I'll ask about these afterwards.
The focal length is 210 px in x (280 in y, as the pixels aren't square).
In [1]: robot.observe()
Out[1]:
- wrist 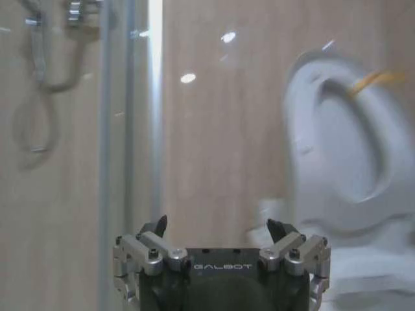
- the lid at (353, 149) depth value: 65.7 cm
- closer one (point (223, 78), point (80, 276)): Point (80, 276)
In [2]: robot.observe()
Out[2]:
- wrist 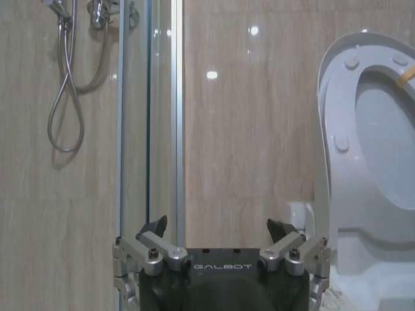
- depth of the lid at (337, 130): 51.9 cm
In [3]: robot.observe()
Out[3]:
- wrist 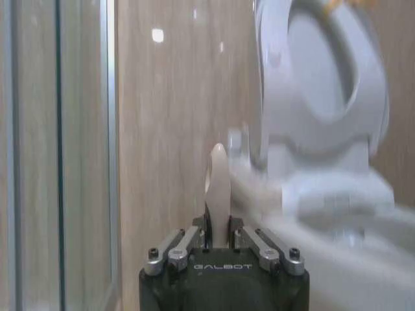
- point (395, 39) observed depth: 79.9 cm
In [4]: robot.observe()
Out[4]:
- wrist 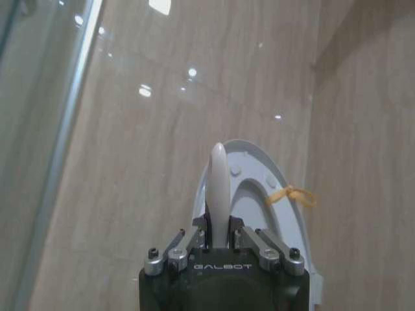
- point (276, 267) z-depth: 10.8 cm
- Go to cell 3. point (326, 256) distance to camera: 32.4 cm
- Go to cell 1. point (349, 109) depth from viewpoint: 68.0 cm
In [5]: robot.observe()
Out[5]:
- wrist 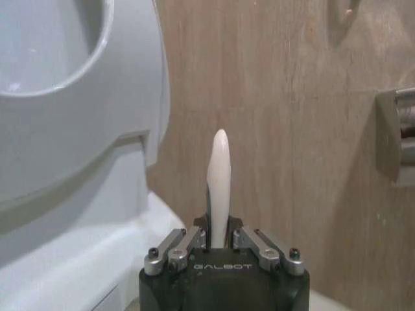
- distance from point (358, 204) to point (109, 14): 54.3 cm
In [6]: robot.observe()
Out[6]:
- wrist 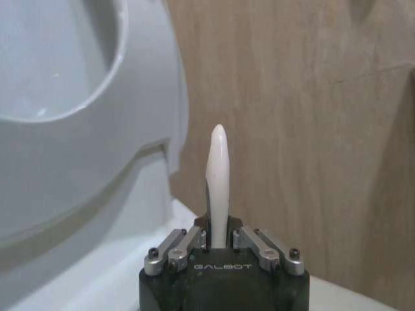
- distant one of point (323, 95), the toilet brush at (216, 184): Point (323, 95)
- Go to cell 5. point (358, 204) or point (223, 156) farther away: Point (358, 204)
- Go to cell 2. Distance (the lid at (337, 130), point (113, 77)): 80.1 cm
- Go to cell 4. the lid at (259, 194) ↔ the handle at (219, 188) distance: 52.7 cm
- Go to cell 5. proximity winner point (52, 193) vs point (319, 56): Point (52, 193)
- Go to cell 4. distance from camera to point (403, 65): 74.3 cm
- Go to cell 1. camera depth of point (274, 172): 86.2 cm
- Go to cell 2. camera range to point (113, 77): 84.4 cm
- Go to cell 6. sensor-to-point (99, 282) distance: 20.0 cm
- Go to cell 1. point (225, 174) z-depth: 83.4 cm
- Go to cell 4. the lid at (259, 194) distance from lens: 66.8 cm
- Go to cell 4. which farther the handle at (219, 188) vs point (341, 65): Point (341, 65)
